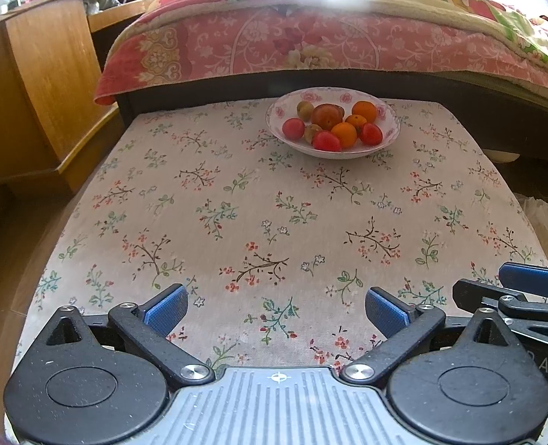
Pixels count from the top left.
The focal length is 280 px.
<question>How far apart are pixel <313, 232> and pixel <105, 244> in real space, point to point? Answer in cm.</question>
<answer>About 22.4 centimeters.</answer>
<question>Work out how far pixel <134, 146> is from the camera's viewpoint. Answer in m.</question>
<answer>About 0.390 meters.</answer>
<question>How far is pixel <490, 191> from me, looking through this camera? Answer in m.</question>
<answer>About 0.281 meters.</answer>
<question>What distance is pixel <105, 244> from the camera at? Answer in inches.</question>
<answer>About 10.6 inches.</answer>
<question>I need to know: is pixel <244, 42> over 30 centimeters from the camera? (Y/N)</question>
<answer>Y.</answer>
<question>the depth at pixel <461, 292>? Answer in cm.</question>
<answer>About 9.9 centimeters.</answer>
